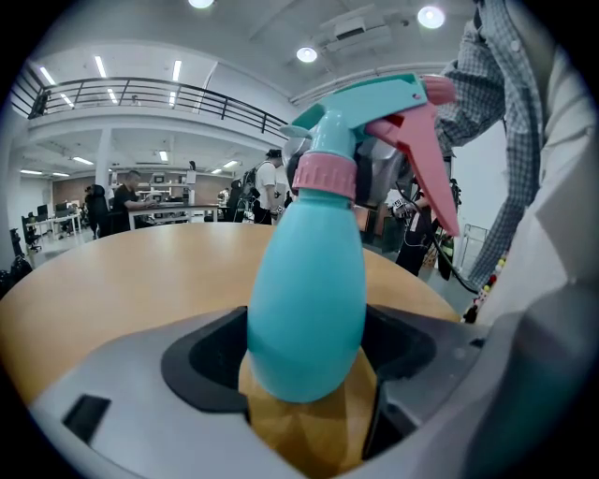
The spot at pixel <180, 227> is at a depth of 48.2 centimeters.
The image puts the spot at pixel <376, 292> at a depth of 21.0 centimeters.
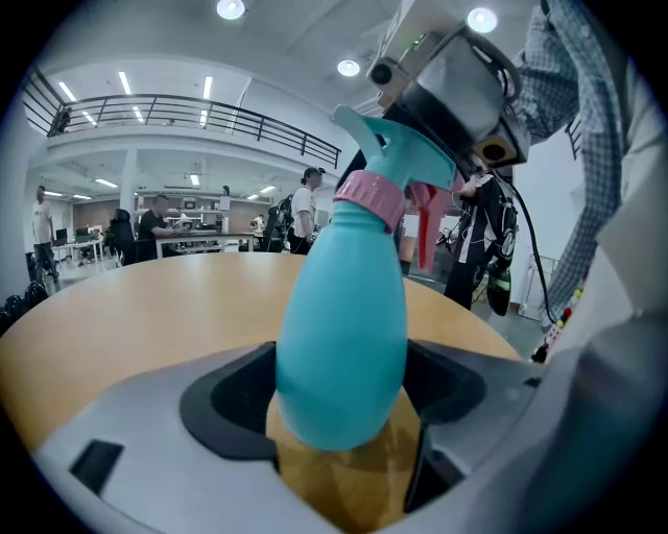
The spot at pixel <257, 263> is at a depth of 48.7 centimeters.
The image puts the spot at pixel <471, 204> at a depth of 74.1 centimeters.
